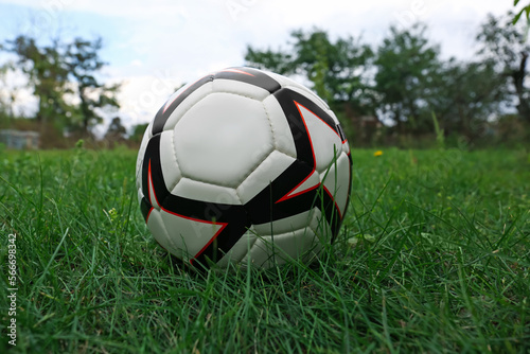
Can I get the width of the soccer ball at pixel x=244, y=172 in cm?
22.0
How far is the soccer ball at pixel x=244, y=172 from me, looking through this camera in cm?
44.3
